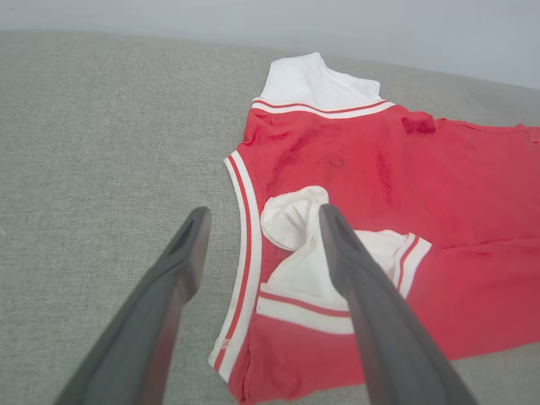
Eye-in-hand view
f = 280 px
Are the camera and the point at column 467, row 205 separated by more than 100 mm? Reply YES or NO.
YES
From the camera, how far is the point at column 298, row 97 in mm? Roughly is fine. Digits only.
290
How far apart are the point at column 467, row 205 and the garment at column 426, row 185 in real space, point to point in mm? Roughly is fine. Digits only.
45
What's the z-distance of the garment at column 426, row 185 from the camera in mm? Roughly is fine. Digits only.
263
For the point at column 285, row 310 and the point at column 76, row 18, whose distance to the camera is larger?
point at column 76, row 18
